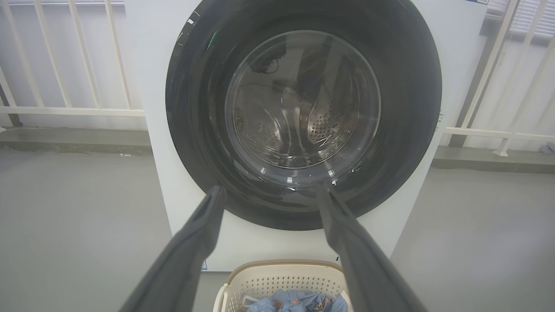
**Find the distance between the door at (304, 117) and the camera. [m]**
about 0.431m

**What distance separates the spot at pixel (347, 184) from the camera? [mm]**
about 440mm

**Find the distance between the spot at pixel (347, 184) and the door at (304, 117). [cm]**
about 16.4cm

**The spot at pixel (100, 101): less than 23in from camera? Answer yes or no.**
no

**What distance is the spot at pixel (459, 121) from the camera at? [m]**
about 1.274m

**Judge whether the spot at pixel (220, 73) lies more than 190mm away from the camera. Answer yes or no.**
yes

